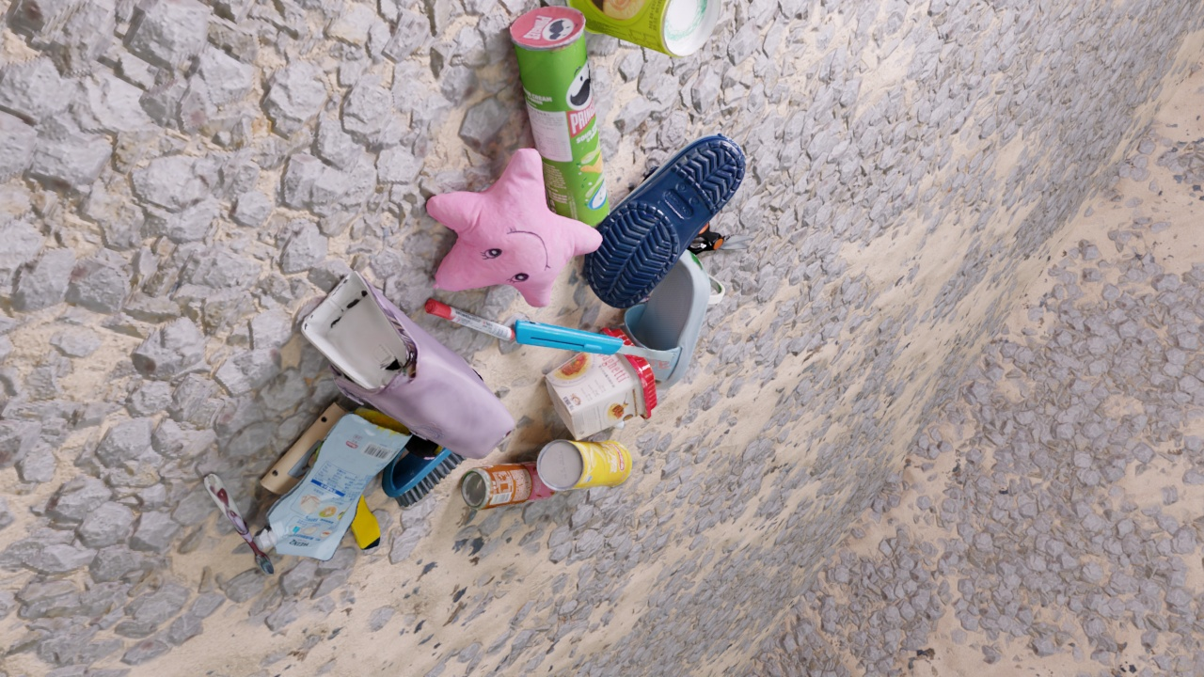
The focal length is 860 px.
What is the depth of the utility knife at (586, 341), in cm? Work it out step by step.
Edges: (513, 331), (678, 357)
Real size parallel to the image plane: about 21.2 cm
Size in the image = sqrt((678 - 513)^2 + (357 - 331)^2) = 167 px
Depth = focal length * real size / size in the image = 860 * 21.2 / 167 = 109.2 cm
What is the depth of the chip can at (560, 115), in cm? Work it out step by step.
Edges: (545, 6), (573, 219)
Real size parallel to the image plane: about 22.0 cm
Size in the image = sqrt((573 - 545)^2 + (219 - 6)^2) = 215 px
Depth = focal length * real size / size in the image = 860 * 22.0 / 215 = 88.0 cm
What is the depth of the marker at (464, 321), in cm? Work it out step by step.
Edges: (424, 304), (515, 337)
Real size parallel to the image plane: about 11.1 cm
Size in the image = sqrt((515 - 424)^2 + (337 - 304)^2) = 97 px
Depth = focal length * real size / size in the image = 860 * 11.1 / 97 = 98.4 cm
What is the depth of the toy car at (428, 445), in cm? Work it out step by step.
Edges: (483, 377), (413, 455)
Real size parallel to the image plane: about 12.1 cm
Size in the image = sqrt((483 - 413)^2 + (455 - 377)^2) = 105 px
Depth = focal length * real size / size in the image = 860 * 12.1 / 105 = 99.1 cm
